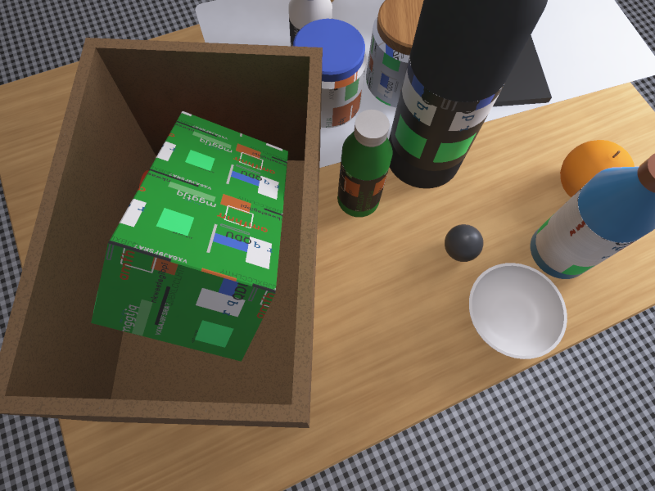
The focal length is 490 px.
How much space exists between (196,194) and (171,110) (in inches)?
7.97

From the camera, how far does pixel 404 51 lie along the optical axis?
20.27 inches

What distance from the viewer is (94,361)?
42.8 cm

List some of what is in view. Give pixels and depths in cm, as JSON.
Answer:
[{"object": "ball", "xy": [463, 243], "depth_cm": 49.7}, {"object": "jar", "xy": [337, 67], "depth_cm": 50.2}, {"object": "box", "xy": [198, 242], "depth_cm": 28.7}, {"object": "bottle", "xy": [364, 164], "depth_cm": 44.8}]

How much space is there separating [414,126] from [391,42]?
4.27 inches

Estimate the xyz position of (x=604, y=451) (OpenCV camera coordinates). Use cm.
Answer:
(64.3, 47.8, 113.4)

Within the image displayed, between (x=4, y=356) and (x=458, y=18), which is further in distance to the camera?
(x=458, y=18)

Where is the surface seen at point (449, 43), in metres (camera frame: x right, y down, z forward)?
(0.092, -0.152, 0.367)

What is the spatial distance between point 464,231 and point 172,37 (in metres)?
0.447

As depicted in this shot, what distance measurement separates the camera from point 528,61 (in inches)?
24.43

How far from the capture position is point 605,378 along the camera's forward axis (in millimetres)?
1195

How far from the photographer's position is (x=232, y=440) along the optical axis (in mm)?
458

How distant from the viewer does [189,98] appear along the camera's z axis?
46.7 centimetres

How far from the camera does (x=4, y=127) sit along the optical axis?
22.71 inches

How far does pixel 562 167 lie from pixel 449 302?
7.82 inches

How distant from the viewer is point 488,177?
56.9cm

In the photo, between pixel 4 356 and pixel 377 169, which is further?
pixel 377 169

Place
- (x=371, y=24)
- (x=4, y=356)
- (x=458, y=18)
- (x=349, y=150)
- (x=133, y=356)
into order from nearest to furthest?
(x=4, y=356)
(x=458, y=18)
(x=349, y=150)
(x=133, y=356)
(x=371, y=24)
